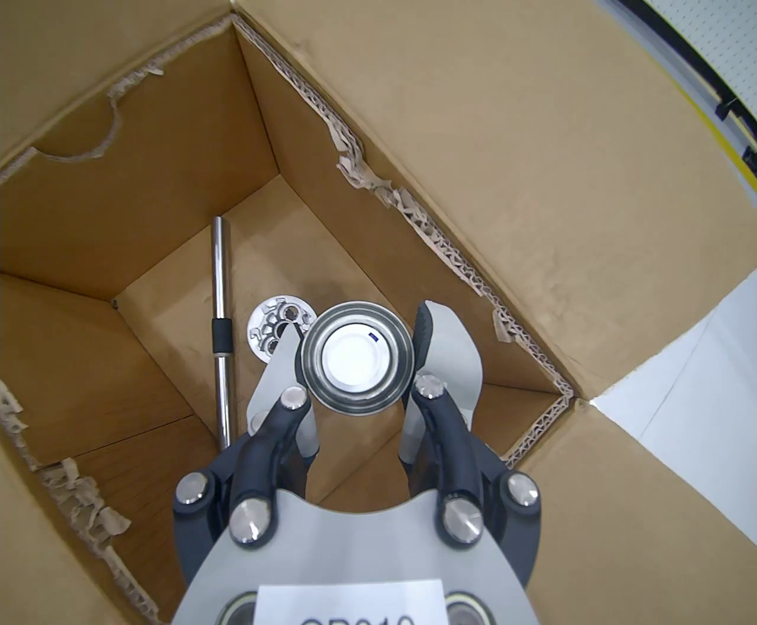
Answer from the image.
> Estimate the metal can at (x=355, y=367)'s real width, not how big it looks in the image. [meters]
Approximately 0.042 m
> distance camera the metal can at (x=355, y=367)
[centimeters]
Approximately 10.5 cm
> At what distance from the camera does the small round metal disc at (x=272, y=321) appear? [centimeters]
Approximately 23.4 cm
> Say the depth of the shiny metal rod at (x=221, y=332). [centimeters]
Approximately 26.4 cm
